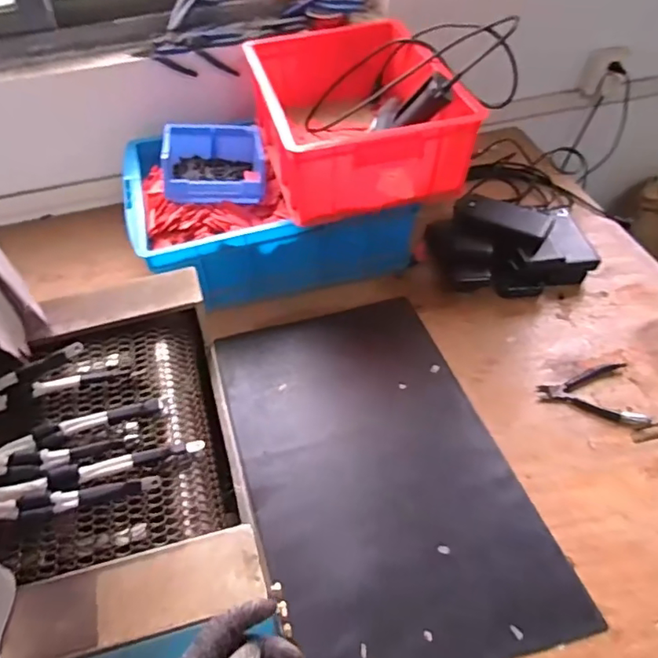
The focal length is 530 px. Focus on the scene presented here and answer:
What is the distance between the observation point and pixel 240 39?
99.4 centimetres

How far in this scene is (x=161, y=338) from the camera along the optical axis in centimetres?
66.3

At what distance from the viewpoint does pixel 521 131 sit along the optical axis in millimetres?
1327

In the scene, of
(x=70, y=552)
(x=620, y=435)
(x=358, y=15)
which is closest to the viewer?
(x=70, y=552)

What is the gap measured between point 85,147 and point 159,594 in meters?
1.20

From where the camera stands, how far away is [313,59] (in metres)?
1.02

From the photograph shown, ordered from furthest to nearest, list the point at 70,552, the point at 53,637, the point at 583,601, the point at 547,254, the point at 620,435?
the point at 547,254
the point at 620,435
the point at 583,601
the point at 70,552
the point at 53,637

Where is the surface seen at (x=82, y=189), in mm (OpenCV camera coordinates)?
(-544, -303, 1129)

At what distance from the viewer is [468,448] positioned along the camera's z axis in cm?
76.9

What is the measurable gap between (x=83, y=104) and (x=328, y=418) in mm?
989

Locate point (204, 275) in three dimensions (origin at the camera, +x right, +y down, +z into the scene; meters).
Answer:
(-0.210, -0.087, 0.869)

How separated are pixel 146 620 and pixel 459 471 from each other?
18.42 inches

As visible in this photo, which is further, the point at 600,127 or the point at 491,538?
the point at 600,127

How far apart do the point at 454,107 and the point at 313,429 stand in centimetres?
54.6

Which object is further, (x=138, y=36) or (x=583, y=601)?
(x=138, y=36)

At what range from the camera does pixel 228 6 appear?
3.345 ft

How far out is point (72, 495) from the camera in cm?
46.7

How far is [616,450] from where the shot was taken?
30.63 inches

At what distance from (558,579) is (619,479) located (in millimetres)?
180

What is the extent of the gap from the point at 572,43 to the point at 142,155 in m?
0.95

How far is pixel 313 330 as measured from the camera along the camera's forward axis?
947 millimetres

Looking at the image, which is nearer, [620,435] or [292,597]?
[292,597]

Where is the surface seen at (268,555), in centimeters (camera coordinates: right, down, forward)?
(-8.0, 29.2, 66.7)
